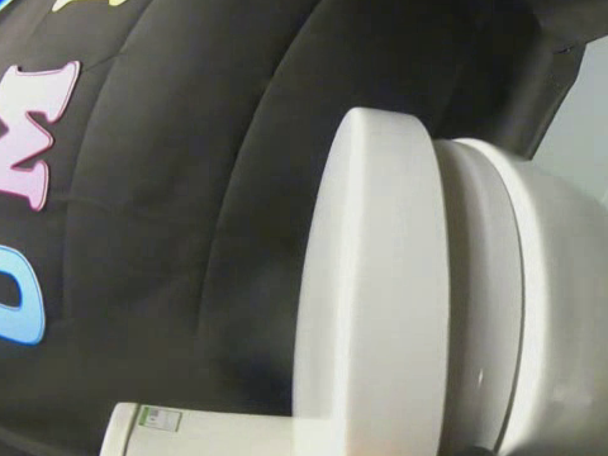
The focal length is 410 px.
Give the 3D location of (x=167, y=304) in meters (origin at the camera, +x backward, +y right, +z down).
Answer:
(-0.907, -0.322, 0.174)

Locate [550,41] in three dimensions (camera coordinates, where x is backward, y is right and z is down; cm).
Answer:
(-70.8, 45.8, -49.8)

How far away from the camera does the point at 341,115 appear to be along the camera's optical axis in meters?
0.778

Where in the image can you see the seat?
(485, 262)

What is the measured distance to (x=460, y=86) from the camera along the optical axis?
757mm

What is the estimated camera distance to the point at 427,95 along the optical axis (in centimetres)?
76.5

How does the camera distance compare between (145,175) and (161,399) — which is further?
(161,399)

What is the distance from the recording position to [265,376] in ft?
3.208

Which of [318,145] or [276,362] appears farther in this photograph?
[276,362]

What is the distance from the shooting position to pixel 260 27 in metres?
0.720

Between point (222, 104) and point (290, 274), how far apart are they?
42.4cm

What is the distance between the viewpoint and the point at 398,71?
74.8 centimetres

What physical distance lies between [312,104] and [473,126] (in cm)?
32.7

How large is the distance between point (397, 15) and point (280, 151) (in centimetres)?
37.0

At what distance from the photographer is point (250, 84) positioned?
757 millimetres

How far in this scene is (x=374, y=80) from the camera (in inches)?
29.72

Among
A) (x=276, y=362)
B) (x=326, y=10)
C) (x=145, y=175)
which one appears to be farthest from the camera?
(x=276, y=362)

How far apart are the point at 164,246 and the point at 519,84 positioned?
0.826 m
